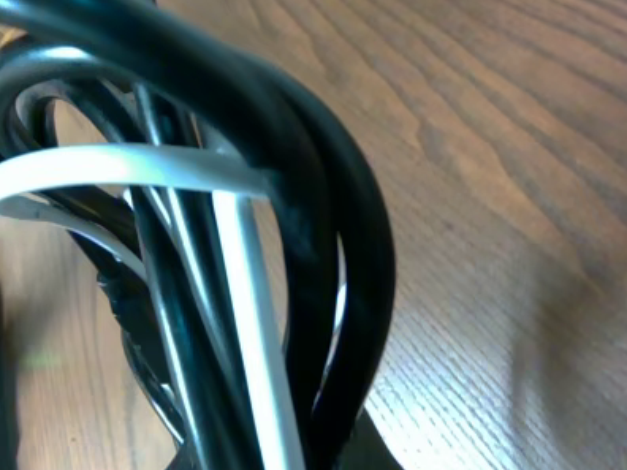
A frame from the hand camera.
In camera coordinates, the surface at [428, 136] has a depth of 25 cm.
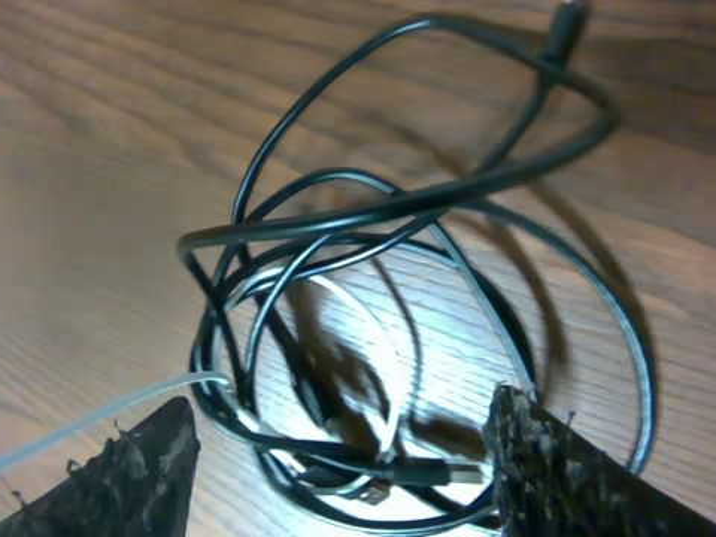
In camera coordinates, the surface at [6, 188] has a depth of 27 cm.
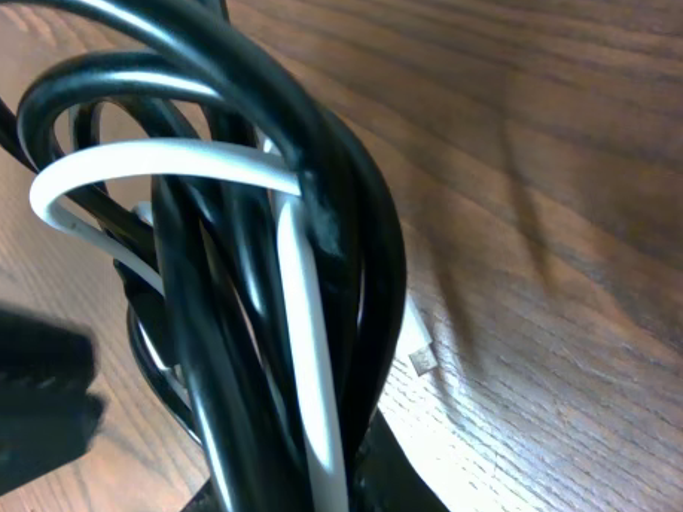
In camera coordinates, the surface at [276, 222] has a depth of 7 cm.
